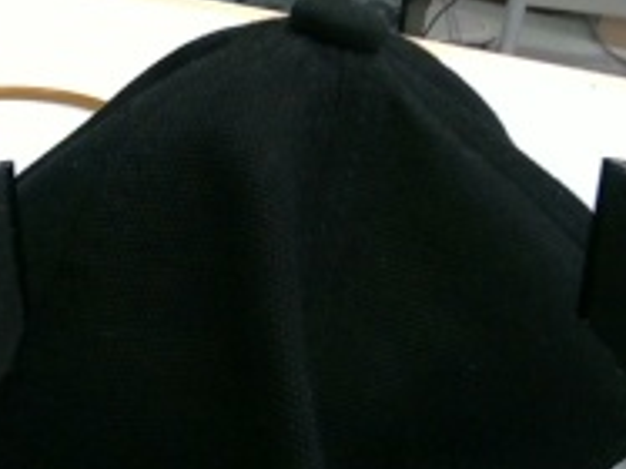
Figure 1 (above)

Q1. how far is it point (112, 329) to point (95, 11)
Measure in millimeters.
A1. ~382mm

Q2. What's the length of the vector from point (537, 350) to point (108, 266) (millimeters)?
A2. ~74mm

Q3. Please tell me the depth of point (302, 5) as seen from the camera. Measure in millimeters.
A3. ~118mm

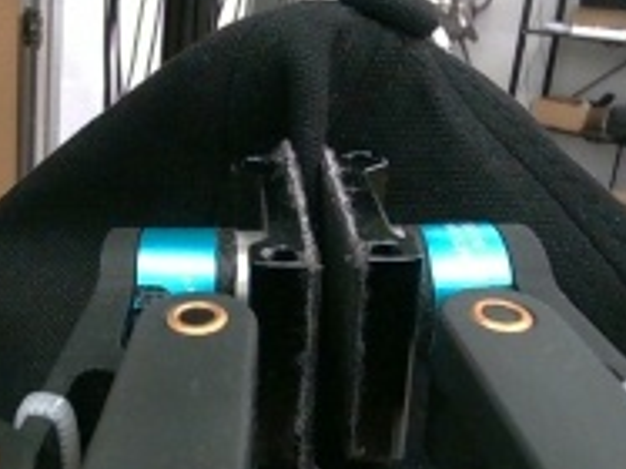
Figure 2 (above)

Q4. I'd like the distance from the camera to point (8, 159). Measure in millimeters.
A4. ~1949mm

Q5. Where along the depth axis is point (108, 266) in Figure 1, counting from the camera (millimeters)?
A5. ~112mm

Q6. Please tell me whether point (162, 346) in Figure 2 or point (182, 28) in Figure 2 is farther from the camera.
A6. point (182, 28) in Figure 2

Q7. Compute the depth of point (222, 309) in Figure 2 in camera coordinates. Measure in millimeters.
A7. ~72mm

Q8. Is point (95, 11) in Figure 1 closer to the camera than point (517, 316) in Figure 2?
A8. nope

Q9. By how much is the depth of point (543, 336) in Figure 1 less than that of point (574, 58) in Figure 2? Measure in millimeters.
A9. 3199mm

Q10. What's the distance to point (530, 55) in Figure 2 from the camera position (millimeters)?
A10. ~3366mm

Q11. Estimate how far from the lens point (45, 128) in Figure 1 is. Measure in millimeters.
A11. ~308mm

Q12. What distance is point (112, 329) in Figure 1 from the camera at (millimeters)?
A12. ~114mm

